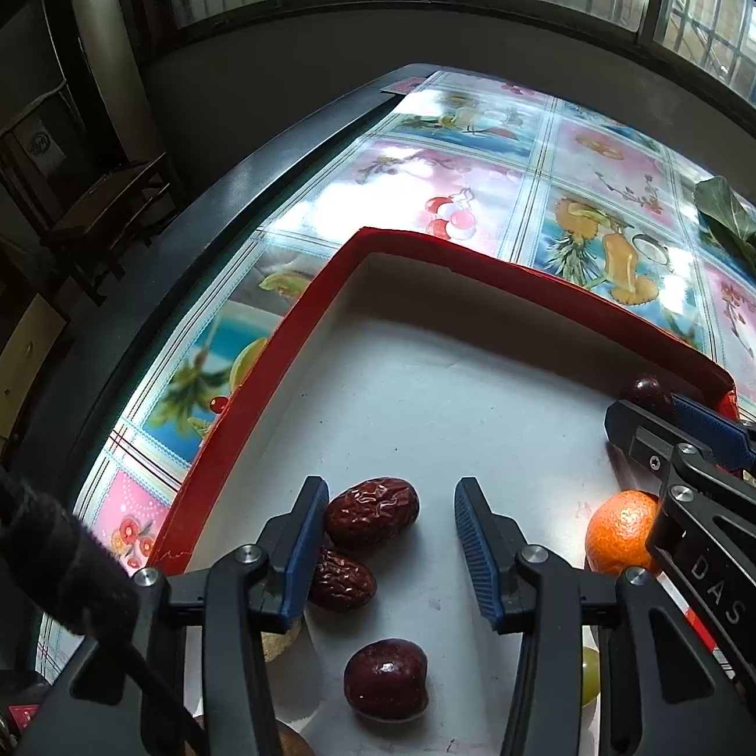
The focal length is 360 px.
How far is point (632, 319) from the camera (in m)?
0.128
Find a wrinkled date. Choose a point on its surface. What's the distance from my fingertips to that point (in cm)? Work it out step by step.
Where the fingertips would meet: at (391, 486), depth ≈ 13.1 cm
Wrinkled date: at (377, 507), depth ≈ 11.0 cm
Ahead = object depth - fingertip depth = 11.0 - 13.1 = -2.1 cm
Right of the fingertips ≈ -0.4 cm
Down from the fingertips ≈ 0.2 cm
Total distance = √(ahead² + right² + down²) = √((-2.1)² + (-0.4)² + 0.2²) = 2.1 cm
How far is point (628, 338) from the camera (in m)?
0.136
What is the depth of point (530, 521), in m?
0.121
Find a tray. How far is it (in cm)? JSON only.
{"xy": [425, 360], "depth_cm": 15.0}
